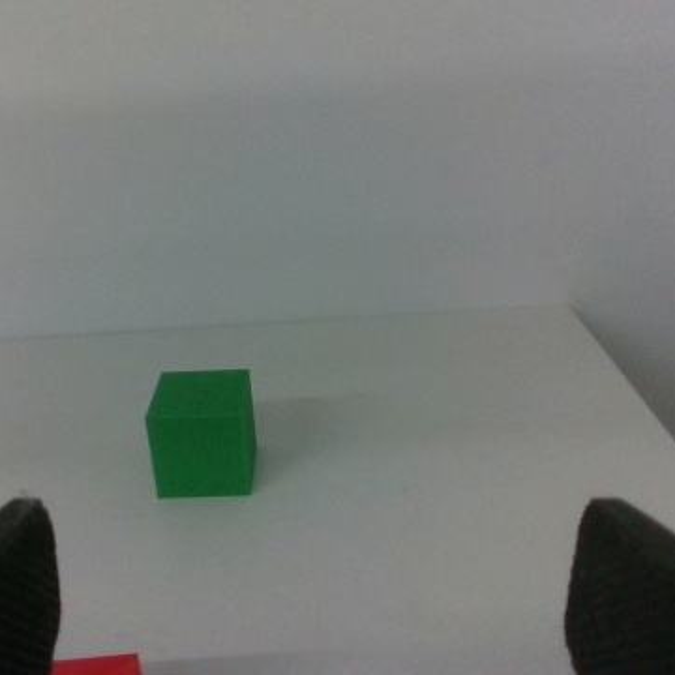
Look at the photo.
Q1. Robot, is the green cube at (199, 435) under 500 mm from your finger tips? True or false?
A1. True.

